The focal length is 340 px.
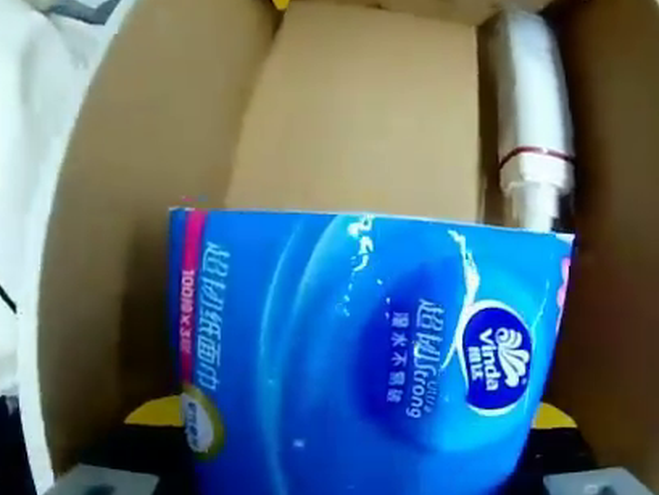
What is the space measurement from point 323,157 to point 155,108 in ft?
0.246

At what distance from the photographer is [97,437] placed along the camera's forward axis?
0.065 meters

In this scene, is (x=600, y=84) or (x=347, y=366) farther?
(x=600, y=84)

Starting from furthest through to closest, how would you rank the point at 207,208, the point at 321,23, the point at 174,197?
the point at 321,23, the point at 207,208, the point at 174,197

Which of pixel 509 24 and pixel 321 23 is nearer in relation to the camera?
pixel 509 24

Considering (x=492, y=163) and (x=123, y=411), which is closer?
(x=123, y=411)

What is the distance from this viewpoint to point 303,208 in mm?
138

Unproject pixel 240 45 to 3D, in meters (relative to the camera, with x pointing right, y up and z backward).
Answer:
(-0.037, 0.083, -0.119)

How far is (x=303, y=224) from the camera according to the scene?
0.062 m

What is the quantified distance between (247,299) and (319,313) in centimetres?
1.4

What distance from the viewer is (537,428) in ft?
0.231

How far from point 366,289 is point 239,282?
24 mm

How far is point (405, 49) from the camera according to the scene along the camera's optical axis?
14.4 centimetres

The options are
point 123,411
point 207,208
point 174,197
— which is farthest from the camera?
point 207,208

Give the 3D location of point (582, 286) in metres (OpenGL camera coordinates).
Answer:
(0.093, -0.015, -0.100)

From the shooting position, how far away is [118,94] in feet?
0.212

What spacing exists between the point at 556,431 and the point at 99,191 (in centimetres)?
13.3

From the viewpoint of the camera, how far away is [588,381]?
0.274ft

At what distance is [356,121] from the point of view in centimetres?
14.1

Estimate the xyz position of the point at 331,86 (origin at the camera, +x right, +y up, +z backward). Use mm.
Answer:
(0, 74, -143)

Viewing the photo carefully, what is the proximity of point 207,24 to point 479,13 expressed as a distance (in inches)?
5.25

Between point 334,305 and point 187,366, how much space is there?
33 millimetres

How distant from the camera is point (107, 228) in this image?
7.2 cm
